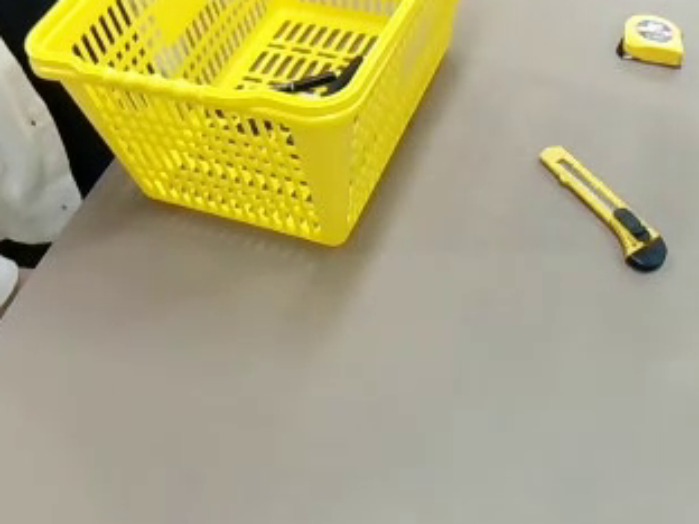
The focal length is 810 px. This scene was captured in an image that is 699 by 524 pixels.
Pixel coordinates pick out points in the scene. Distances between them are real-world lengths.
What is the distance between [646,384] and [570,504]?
0.112 m

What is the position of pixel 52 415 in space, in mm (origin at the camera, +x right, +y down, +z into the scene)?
(-226, 112, 579)

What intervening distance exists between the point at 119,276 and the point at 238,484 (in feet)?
0.697

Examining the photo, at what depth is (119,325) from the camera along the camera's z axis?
0.621m

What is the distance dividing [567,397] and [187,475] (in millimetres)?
276

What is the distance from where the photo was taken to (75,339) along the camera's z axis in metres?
0.617

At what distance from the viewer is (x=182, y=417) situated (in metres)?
0.571

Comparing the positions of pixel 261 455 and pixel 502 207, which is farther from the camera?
pixel 502 207

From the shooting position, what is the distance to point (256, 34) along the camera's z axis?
0.804 m

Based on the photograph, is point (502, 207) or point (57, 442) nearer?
point (57, 442)

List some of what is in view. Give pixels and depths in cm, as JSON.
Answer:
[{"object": "basket", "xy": [272, 25], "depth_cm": 81.7}]

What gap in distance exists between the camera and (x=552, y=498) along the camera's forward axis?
20.24 inches

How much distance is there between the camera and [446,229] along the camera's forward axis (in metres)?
0.652

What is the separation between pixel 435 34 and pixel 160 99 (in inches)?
10.45

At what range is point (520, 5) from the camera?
822 millimetres

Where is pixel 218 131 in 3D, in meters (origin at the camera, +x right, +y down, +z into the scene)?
(-0.089, -0.090, 0.545)

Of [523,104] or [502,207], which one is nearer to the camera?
[502,207]

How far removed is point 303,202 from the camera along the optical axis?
0.592m
